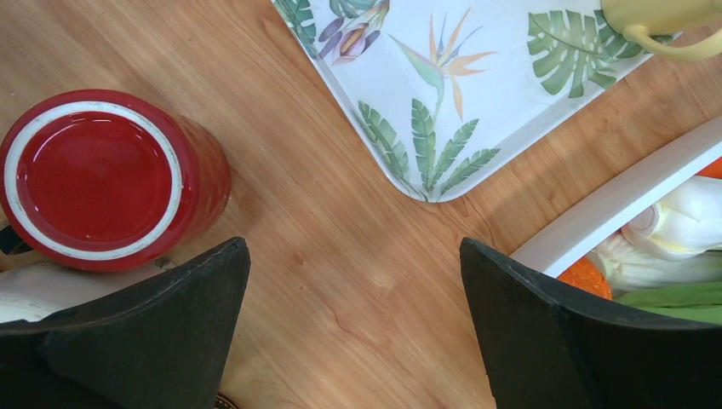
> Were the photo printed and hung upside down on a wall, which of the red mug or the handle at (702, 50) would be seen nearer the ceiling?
the red mug
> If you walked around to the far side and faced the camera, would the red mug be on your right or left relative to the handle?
right
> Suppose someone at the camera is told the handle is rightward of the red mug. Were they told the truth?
yes
